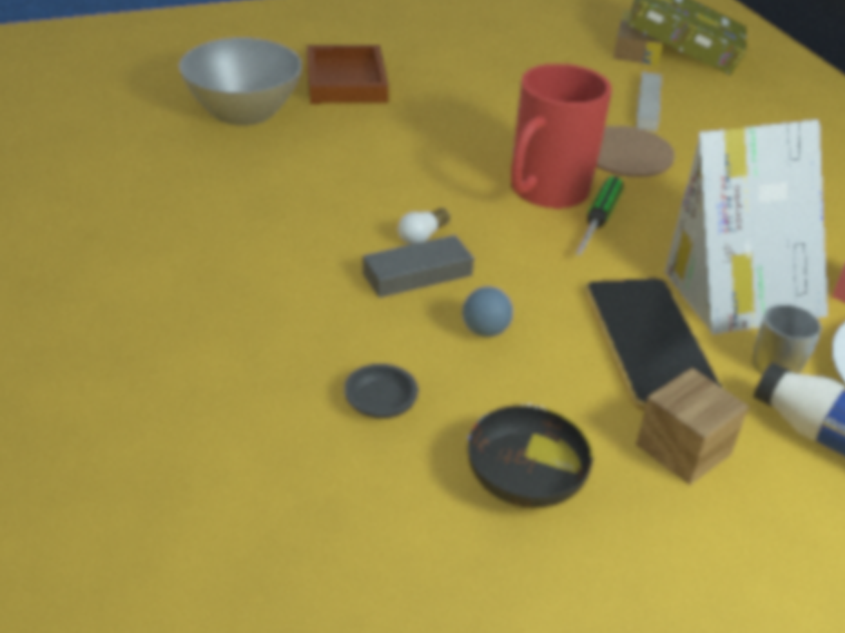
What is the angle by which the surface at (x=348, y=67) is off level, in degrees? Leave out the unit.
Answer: 2
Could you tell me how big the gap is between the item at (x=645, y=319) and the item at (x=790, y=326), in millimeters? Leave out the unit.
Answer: 35
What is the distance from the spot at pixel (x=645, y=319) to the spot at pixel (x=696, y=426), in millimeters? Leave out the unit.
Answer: 163
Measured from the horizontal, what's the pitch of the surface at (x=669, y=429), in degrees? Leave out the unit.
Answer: 89
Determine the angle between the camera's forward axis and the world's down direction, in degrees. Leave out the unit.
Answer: 51
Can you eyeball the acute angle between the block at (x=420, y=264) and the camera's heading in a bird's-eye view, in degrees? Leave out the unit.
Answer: 62
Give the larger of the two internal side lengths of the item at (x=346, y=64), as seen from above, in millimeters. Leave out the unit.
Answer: 84
